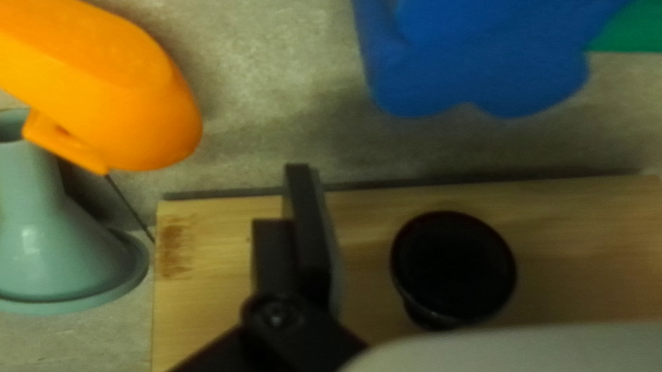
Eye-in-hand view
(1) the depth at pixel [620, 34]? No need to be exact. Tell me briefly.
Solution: In camera coordinates, pixel [620, 34] has a depth of 125 mm.
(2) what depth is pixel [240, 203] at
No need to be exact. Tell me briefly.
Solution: The range from the camera to pixel [240, 203] is 204 mm.
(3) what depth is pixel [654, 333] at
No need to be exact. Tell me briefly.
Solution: From the viewpoint of this photo, pixel [654, 333] is 88 mm away.
